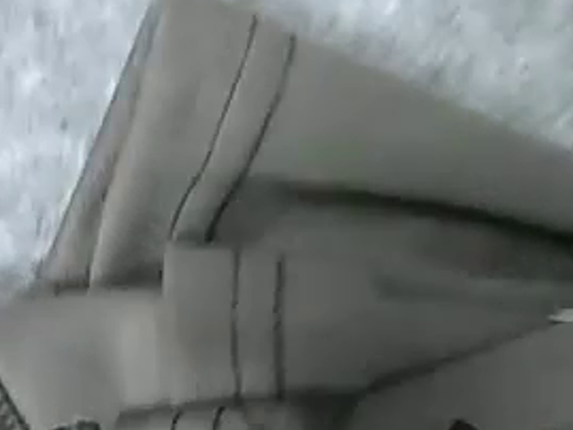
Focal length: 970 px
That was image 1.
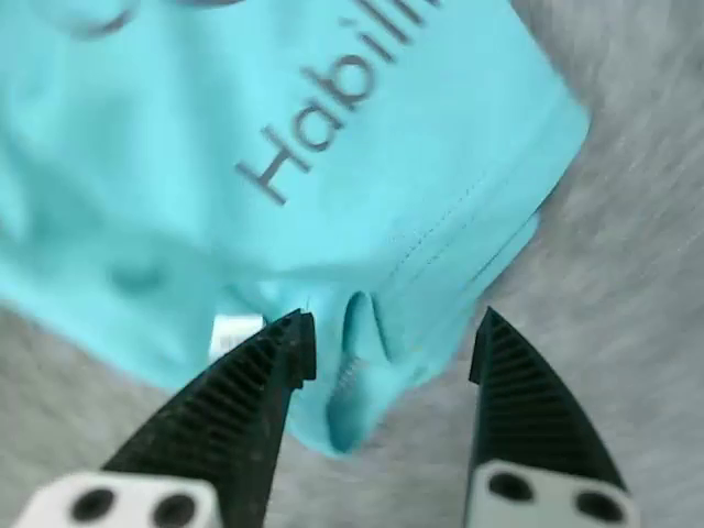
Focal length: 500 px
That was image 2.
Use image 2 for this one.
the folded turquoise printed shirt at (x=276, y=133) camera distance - 15.3 centimeters
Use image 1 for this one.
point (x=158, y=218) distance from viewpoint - 14.3 centimeters
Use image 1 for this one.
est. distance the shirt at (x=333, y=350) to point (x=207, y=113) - 4.0 centimeters
